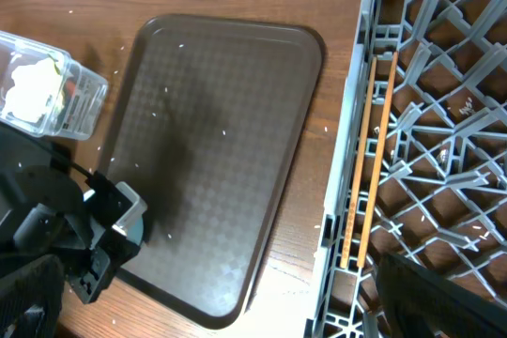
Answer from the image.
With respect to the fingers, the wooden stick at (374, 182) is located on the right.
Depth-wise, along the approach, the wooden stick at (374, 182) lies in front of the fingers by 22.1 centimeters.
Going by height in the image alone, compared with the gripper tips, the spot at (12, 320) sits lower.
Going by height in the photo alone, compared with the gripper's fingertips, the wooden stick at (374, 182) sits higher.
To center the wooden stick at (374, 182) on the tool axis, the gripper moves 16.3 centimeters right and 8.0 centimeters down.
